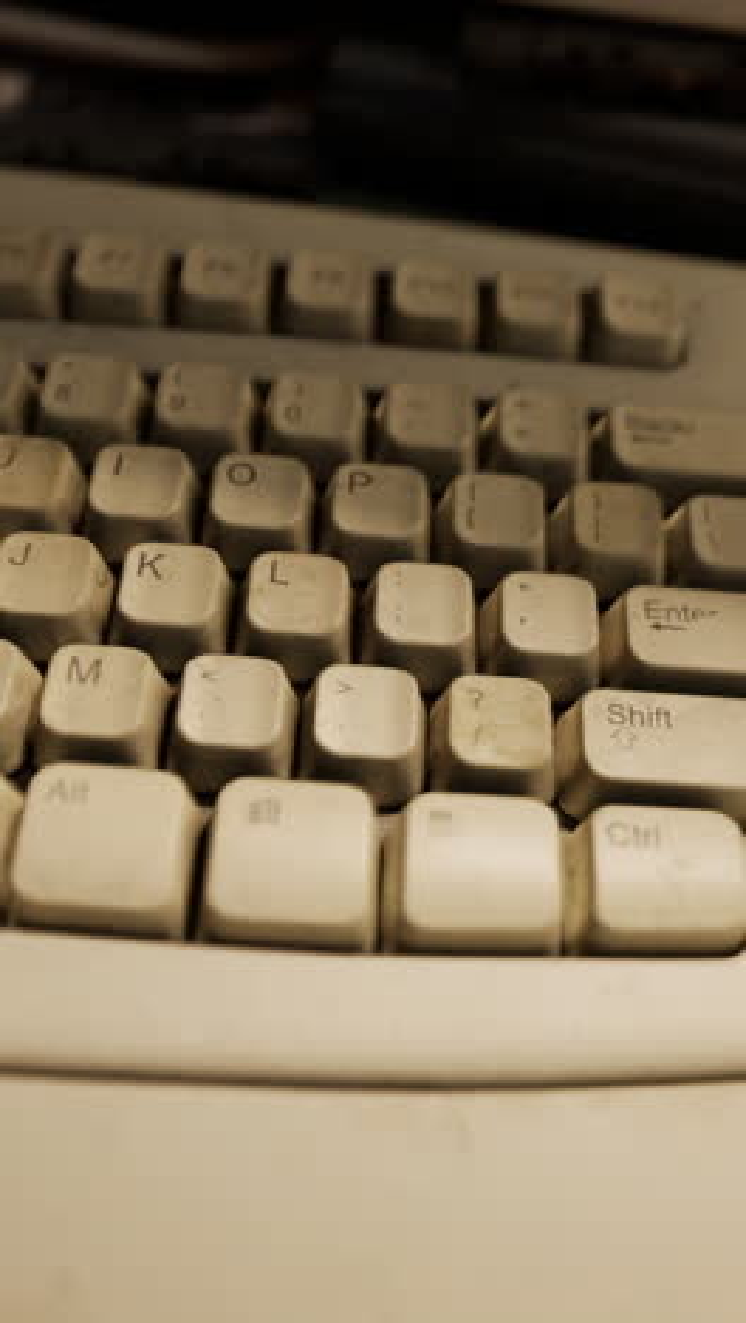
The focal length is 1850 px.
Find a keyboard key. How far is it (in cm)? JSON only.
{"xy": [105, 852], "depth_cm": 22.9}
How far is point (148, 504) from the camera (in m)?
0.26
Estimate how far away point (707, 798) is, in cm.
24.6
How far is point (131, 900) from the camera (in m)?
0.23
